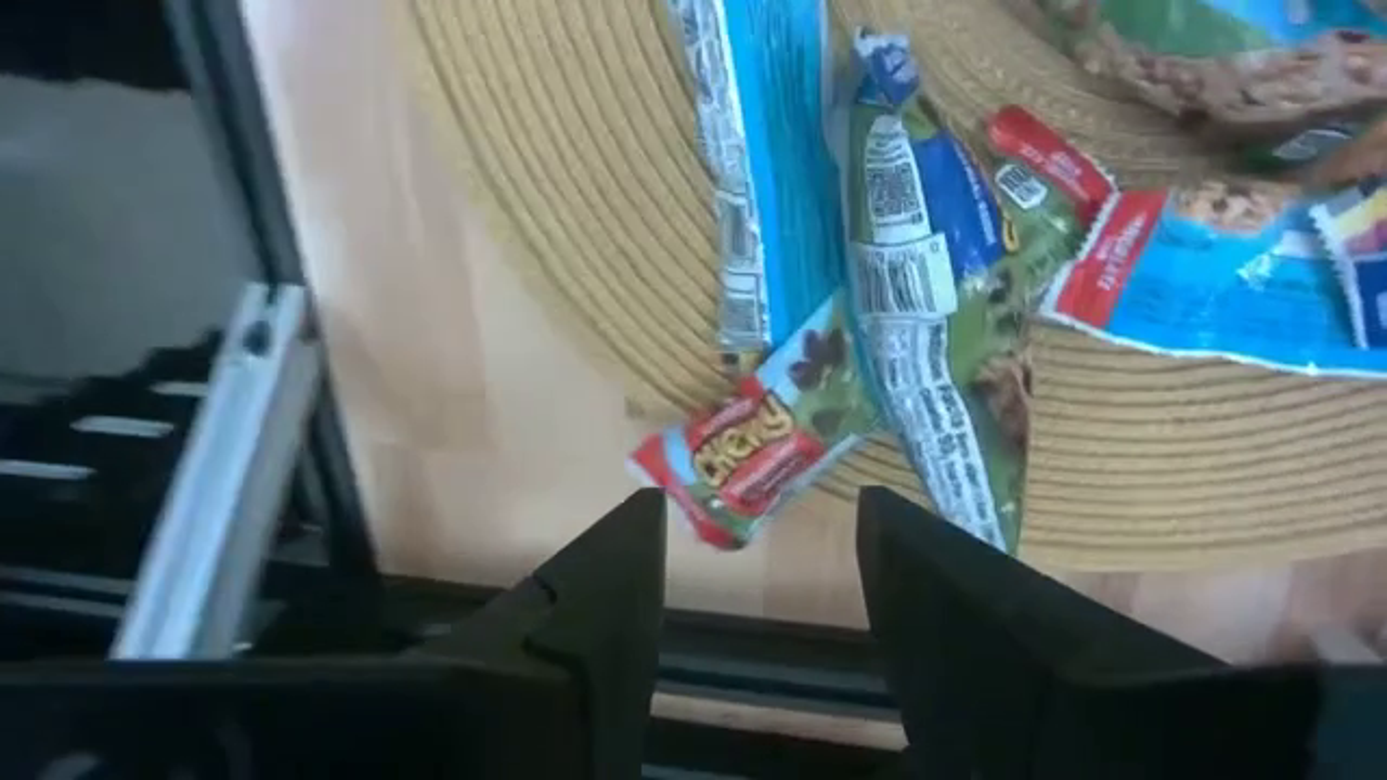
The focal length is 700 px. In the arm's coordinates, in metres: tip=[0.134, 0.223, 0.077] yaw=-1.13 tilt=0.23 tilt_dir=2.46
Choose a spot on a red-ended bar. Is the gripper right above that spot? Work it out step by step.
Red-ended bar: at (748, 443)
Where the gripper would land: (797, 353)
Error right in the image ≈ -0.011 m
Error up in the image ≈ -0.027 m
Image right, in the arm's axes = (cos(yaw), sin(yaw)) = (cos(-1.13), sin(-1.13)) = (0.427, -0.904)
Image up, in the arm's axes = (-sin(yaw), cos(yaw)) = (0.904, 0.427)
Move = error right × image right + error up × image up = -0.011 × (0.427, -0.904) + (-0.027) × (0.904, 0.427) = (-0.029, -0.002) m
Target = tip + move = (0.134, 0.223) + (-0.029, -0.002) = (0.105, 0.221) m
Distance to move = √((-0.029)² + (-0.002)²) = 0.029 m
Lined up (within 0.02 m)? 0.029 ≥ 0.02, so no
